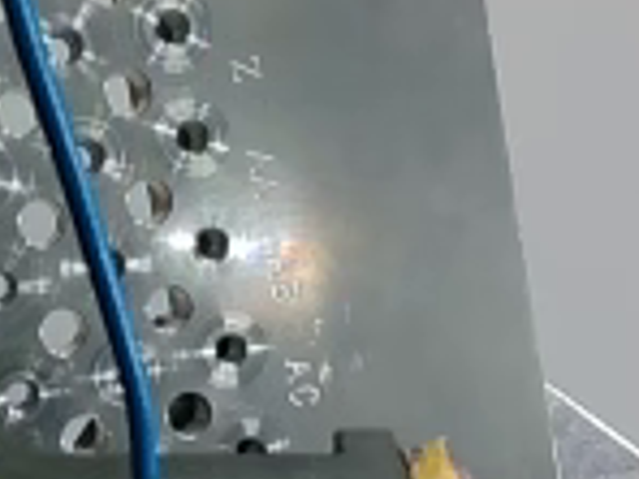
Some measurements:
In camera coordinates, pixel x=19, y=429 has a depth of 227 mm.
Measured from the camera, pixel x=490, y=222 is 259 mm away.
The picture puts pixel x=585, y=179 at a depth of 295 mm.
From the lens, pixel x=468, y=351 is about 258 mm away.
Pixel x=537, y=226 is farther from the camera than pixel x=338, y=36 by 43 mm.
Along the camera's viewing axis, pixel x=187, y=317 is 239 mm out.
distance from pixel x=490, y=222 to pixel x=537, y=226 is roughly 34 mm
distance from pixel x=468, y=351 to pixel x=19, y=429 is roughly 89 mm
